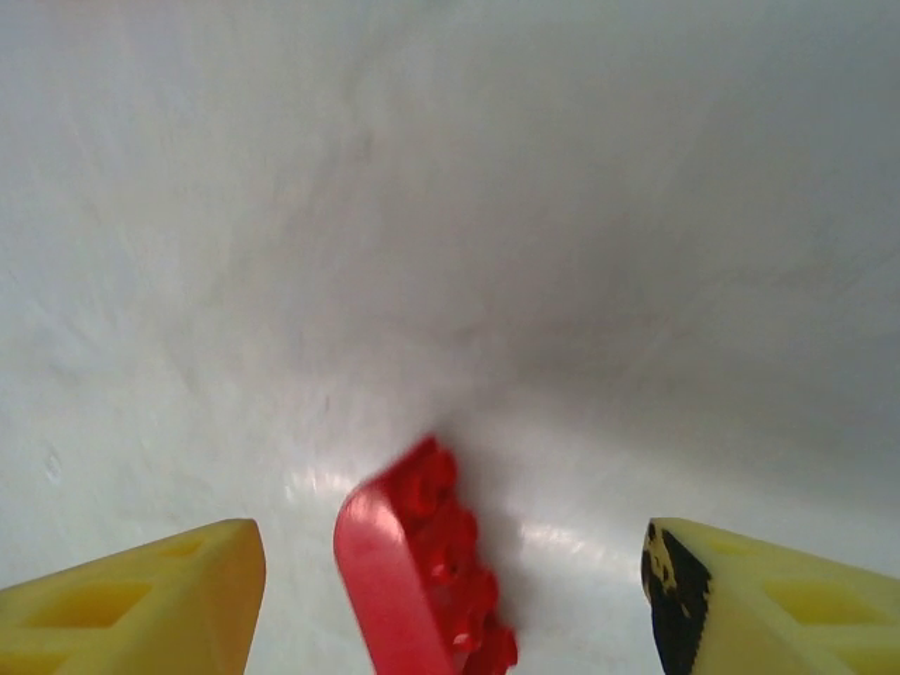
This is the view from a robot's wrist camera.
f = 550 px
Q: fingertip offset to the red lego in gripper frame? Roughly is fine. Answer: Left: 6 mm, down: 29 mm and forward: 14 mm
